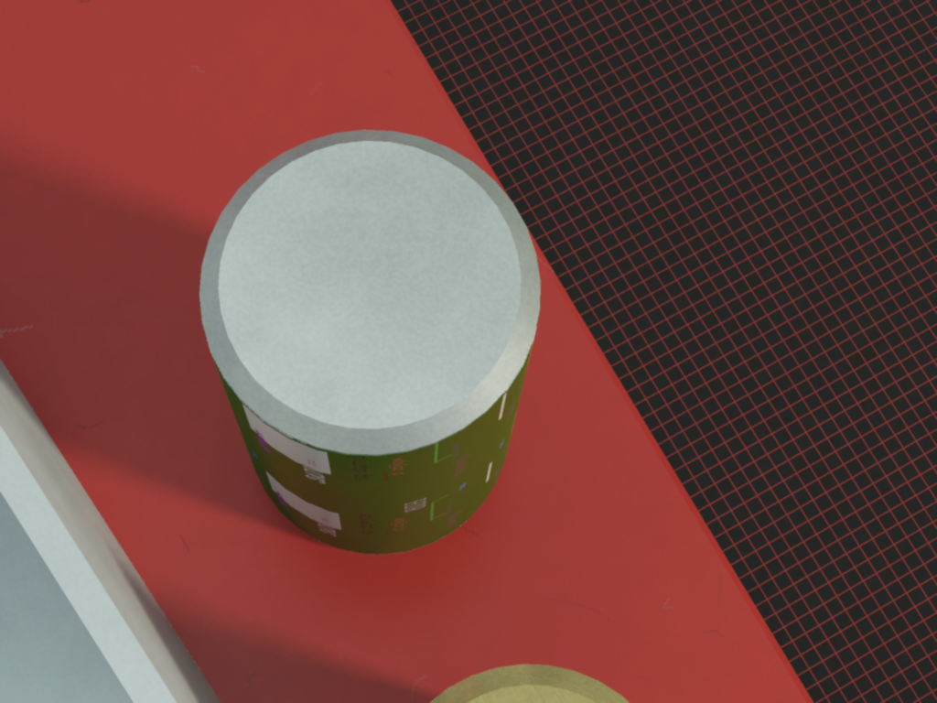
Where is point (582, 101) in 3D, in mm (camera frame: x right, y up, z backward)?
(91, 199, -1468)

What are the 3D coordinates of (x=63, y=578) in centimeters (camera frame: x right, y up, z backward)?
(-6.3, -3.6, -28.8)

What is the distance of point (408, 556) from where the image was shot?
0.461 meters

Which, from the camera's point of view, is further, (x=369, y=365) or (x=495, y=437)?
(x=495, y=437)

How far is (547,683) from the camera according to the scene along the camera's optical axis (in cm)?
32.2

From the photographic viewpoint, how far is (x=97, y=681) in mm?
448

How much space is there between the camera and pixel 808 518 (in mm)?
1382

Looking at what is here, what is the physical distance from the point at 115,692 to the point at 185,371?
0.083 m

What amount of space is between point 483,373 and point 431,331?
1.3 cm

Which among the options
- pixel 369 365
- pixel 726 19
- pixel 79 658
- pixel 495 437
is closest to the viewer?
pixel 369 365

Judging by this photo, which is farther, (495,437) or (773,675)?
(773,675)

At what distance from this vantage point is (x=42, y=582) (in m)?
0.454

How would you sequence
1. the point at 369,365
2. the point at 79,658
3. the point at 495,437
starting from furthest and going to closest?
1. the point at 79,658
2. the point at 495,437
3. the point at 369,365

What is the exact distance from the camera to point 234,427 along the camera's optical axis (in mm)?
469

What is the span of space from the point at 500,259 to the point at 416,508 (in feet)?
0.248

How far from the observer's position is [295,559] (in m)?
0.460

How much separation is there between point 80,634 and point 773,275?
1045 mm

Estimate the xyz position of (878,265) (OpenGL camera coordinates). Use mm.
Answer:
(320, 67, -1438)

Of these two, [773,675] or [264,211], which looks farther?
[773,675]

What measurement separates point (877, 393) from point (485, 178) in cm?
109.5

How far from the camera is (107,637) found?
0.936 feet

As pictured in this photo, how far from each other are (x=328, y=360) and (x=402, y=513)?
0.069 metres

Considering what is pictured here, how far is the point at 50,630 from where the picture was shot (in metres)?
0.451
